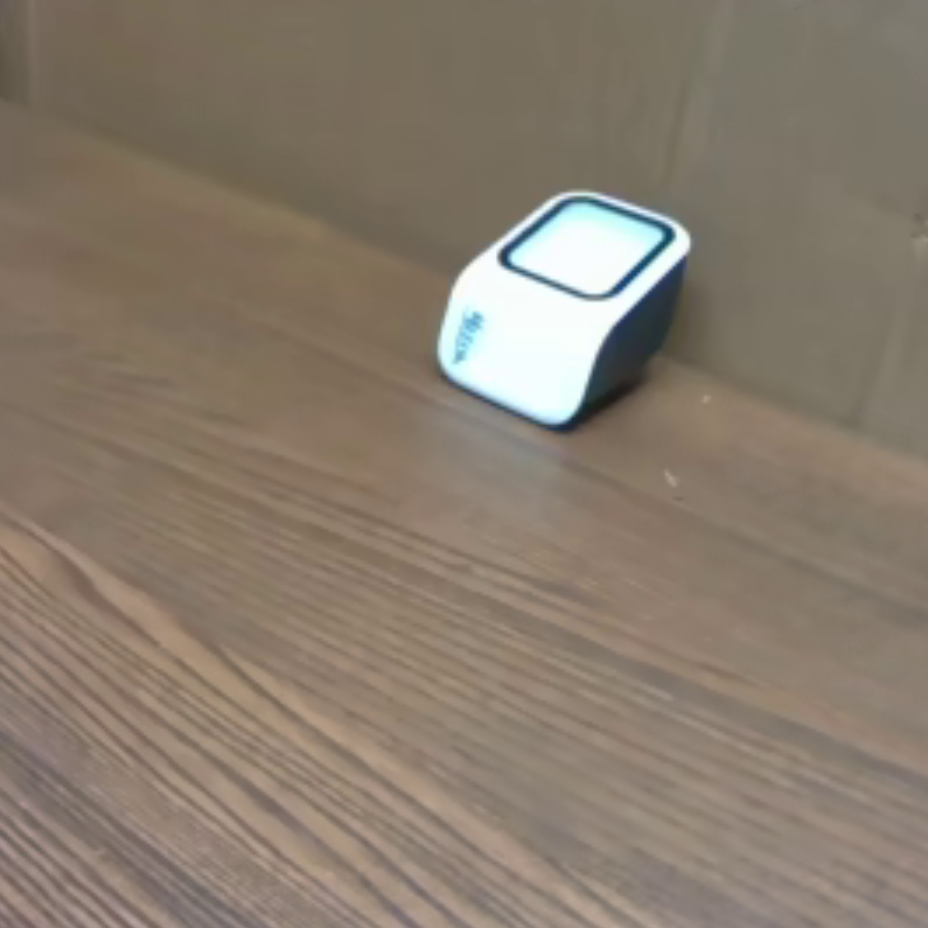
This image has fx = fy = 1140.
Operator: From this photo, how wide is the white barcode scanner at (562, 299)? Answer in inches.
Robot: 4.4 in
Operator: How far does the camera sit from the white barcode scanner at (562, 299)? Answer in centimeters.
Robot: 56.8 cm
